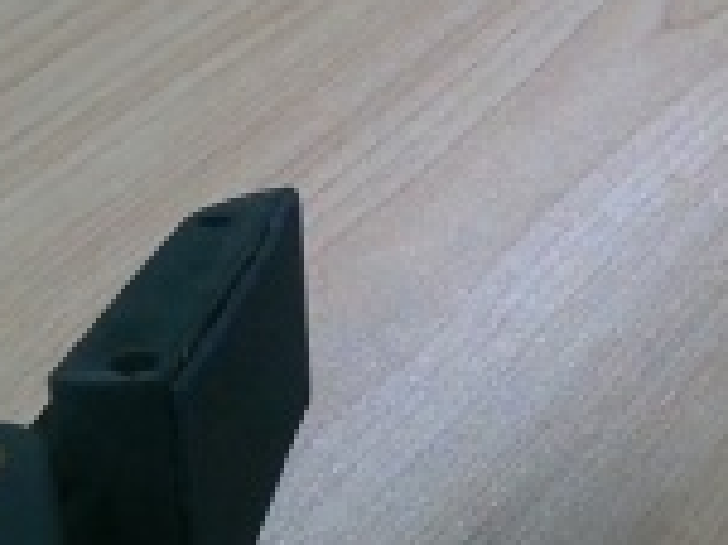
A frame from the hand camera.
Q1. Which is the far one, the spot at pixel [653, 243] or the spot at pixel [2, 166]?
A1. spot at pixel [2, 166]

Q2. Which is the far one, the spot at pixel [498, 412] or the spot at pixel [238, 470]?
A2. spot at pixel [498, 412]

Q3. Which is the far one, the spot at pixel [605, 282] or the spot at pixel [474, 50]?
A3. spot at pixel [474, 50]

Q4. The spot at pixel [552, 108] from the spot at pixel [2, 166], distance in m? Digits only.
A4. 0.087

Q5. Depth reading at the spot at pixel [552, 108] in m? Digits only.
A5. 0.165

